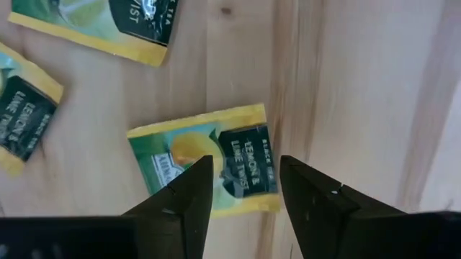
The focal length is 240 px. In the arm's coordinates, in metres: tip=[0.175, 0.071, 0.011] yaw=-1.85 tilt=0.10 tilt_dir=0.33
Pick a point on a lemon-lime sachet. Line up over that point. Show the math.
Lemon-lime sachet: at (226, 134)
Where the gripper would land: (250, 152)
Gap right in the image ≈ -0.013 m
Gap up in the image ≈ 0.010 m
Image right, in the arm's axes = (cos(yaw), sin(yaw)) = (cos(-1.85), sin(-1.85)) = (-0.276, -0.961)
Image up, in the arm's axes = (-sin(yaw), cos(yaw)) = (0.961, -0.276)
Move = gap right * image right + gap up * image up = -0.013 * (-0.276, -0.961) + 0.010 * (0.961, -0.276) = (0.013, 0.010) m
Target = tip + move = (0.175, 0.071) + (0.013, 0.010) = (0.188, 0.081) m
Length of the move = sqrt(0.013^2 + 0.010^2) = 0.016 m
Lined up before moving (within 0.02 m)? 0.016 < 0.02, so yes
